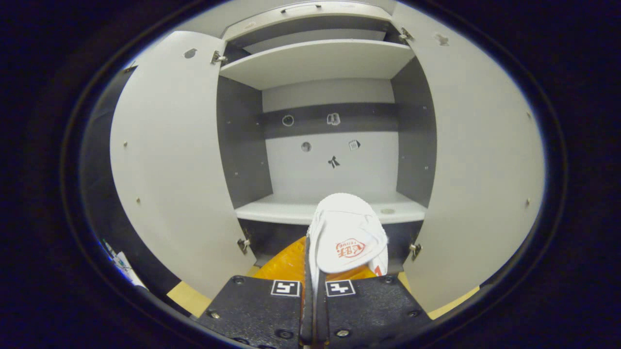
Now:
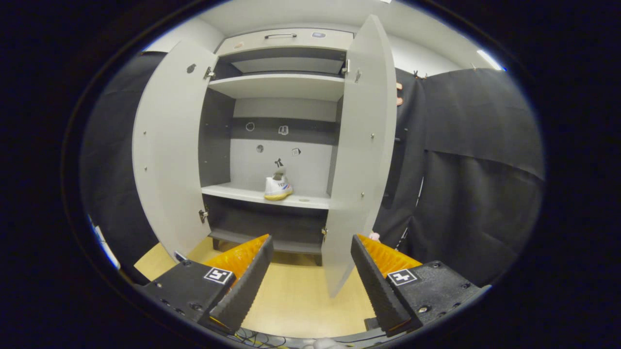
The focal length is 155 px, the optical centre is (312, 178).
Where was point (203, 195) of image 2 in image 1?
[239, 220]
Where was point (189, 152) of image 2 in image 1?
[208, 163]
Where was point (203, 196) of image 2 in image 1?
[239, 220]
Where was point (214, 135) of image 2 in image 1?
[242, 137]
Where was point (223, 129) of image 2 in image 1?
[253, 128]
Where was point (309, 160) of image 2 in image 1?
[372, 153]
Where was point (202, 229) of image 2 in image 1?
[244, 260]
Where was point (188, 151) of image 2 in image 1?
[205, 162]
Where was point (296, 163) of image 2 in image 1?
[357, 160]
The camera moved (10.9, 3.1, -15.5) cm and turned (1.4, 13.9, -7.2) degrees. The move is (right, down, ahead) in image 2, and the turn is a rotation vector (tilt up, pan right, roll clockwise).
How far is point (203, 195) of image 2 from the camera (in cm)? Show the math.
In image 1: (239, 220)
Lens distortion: too large to triangulate
Estimated depth ≈ 47.1 cm
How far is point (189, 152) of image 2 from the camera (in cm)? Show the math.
In image 1: (208, 163)
Lens distortion: too large to triangulate
Estimated depth ≈ 37.8 cm
